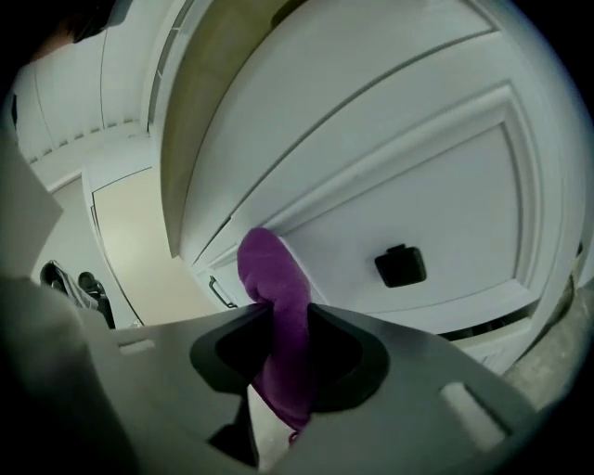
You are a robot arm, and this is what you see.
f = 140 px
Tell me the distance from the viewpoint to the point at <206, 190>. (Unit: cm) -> 16.7 cm.
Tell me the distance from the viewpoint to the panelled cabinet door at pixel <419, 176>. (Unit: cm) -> 6.2 cm.
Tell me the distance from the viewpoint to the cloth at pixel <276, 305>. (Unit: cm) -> 9.5 cm.
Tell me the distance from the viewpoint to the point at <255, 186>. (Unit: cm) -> 12.2 cm.
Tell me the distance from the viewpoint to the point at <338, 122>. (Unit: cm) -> 6.7 cm.
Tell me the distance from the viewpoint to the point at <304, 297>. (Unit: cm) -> 9.9 cm.
